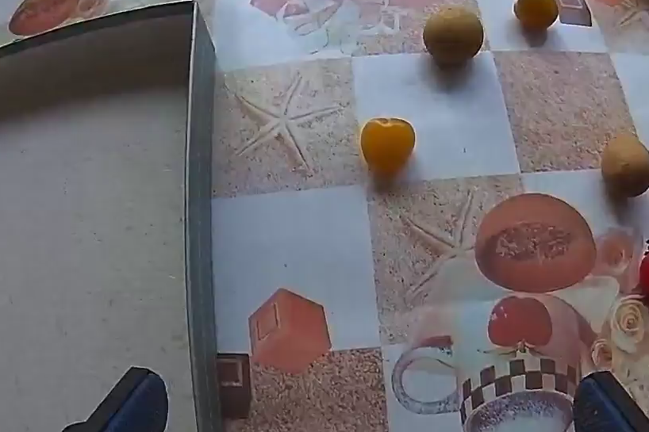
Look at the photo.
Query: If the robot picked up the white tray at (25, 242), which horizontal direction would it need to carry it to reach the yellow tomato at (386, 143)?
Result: Right.
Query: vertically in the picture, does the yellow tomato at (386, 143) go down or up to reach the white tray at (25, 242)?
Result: Down.
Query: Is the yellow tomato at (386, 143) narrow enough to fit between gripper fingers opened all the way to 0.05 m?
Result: Yes.
